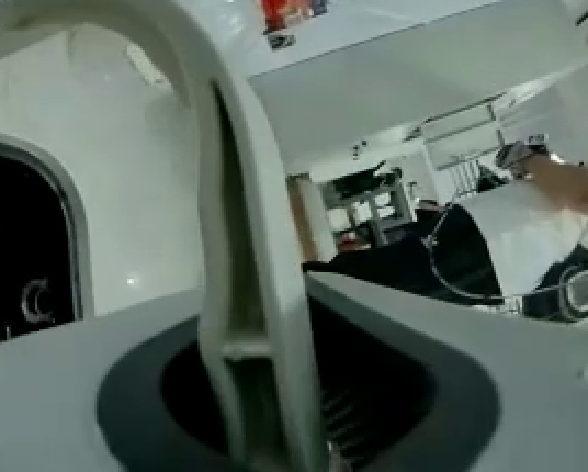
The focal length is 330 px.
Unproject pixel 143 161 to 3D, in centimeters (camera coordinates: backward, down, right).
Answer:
(-88.4, -19.2, -42.9)

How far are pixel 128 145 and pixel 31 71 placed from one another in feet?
1.114

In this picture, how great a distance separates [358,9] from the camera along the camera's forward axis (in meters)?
1.209

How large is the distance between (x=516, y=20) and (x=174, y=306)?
5.966 ft

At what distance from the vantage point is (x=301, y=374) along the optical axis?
0.094 metres

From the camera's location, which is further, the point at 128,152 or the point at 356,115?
the point at 356,115

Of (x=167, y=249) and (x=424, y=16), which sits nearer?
(x=167, y=249)

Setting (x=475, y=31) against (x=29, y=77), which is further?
(x=475, y=31)

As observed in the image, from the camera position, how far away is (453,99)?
129.3 centimetres

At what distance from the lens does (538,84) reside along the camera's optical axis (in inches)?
51.71

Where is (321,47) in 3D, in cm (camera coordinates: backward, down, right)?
(-129.4, -82.2, 12.9)

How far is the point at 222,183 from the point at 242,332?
0.041 metres

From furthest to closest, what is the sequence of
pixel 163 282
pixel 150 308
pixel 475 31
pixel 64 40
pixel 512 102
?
pixel 512 102 > pixel 475 31 > pixel 163 282 > pixel 64 40 > pixel 150 308

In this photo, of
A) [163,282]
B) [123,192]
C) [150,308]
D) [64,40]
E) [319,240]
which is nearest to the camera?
[150,308]

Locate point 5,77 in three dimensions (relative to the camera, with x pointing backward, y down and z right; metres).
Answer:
(-0.436, -0.238, -0.529)

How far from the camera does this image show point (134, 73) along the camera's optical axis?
64.4cm

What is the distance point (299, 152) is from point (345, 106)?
293mm

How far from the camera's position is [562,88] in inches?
90.56

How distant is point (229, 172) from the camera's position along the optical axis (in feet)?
0.292

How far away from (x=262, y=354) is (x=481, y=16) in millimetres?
1735

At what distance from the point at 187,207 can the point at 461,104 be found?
1.214 meters

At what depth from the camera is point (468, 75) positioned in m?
1.259

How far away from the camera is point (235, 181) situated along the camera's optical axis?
0.089 m
